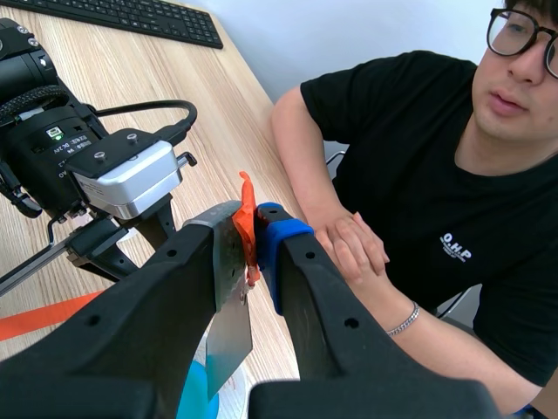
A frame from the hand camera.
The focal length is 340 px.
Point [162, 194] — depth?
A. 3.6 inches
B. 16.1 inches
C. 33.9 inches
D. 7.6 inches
D

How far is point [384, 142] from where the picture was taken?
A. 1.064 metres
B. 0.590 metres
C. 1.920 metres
B

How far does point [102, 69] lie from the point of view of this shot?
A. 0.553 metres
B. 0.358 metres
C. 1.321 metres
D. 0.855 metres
A

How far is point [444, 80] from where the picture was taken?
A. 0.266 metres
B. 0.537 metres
B

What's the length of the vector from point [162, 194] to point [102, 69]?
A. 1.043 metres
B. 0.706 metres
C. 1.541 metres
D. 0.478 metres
D

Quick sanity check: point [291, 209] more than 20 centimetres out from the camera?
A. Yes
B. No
A

